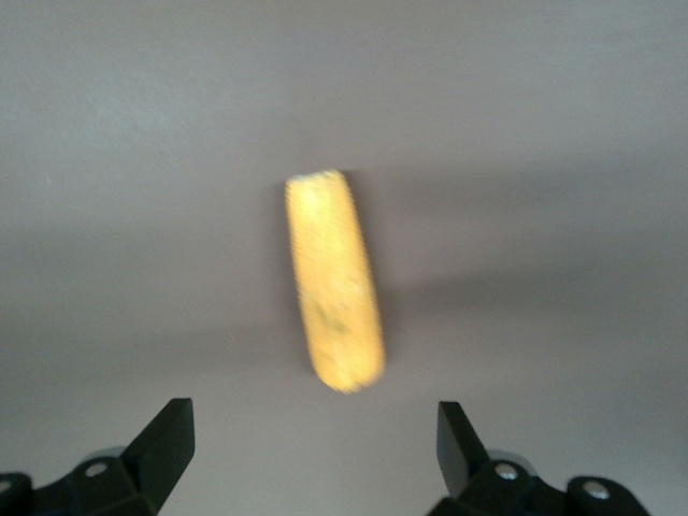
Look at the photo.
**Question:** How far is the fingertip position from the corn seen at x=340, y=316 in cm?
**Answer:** 11.0 cm

